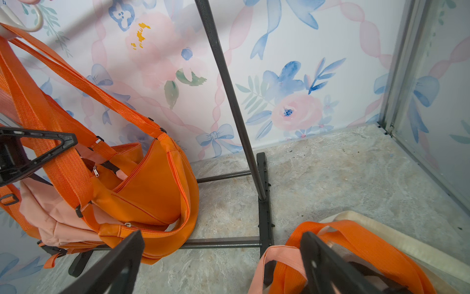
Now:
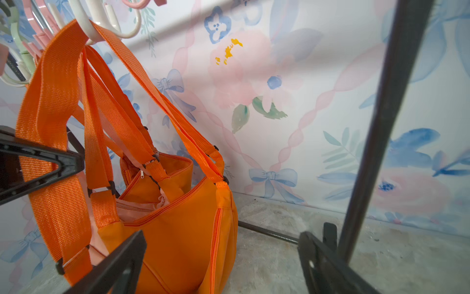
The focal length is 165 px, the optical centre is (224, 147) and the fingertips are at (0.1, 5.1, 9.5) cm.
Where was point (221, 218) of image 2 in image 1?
[172, 157]
